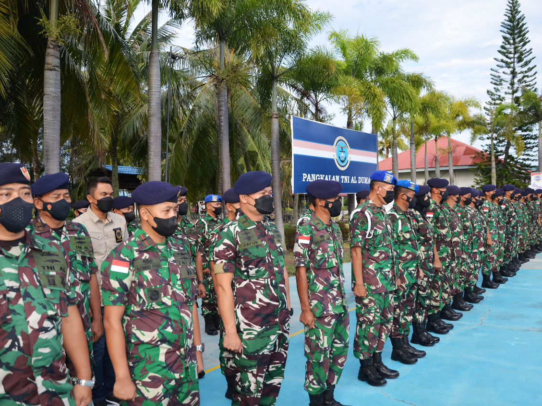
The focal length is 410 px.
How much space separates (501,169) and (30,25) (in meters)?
32.4

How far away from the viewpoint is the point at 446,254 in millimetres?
5382

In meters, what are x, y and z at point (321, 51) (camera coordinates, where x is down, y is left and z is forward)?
(-4.35, -1.46, 11.64)

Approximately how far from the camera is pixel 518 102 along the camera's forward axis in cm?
2923

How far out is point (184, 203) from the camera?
5425 mm

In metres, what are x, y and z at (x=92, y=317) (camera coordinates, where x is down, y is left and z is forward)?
(0.82, 1.27, 2.95)

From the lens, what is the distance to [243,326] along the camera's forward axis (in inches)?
104

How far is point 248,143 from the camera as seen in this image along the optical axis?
16093mm

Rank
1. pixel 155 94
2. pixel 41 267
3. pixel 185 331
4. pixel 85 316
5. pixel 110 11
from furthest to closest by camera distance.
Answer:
pixel 110 11 → pixel 155 94 → pixel 85 316 → pixel 185 331 → pixel 41 267

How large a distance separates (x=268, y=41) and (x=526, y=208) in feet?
25.2

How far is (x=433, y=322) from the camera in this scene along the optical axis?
517 centimetres

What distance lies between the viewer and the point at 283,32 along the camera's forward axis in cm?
996

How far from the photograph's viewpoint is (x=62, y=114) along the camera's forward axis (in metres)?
8.24

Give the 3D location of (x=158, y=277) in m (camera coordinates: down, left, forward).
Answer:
(0.40, 0.60, 2.18)

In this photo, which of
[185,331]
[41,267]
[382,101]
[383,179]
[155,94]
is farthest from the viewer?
[382,101]

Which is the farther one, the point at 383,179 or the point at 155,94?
the point at 155,94

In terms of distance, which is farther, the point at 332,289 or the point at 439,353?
the point at 439,353

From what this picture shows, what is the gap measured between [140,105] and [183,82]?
2.21 meters

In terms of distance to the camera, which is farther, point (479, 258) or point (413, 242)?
point (479, 258)

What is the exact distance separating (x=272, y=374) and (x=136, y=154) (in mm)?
14147

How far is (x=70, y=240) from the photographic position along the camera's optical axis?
2.95 metres

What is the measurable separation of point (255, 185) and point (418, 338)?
10.3 feet

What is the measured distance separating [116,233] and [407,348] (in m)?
3.19
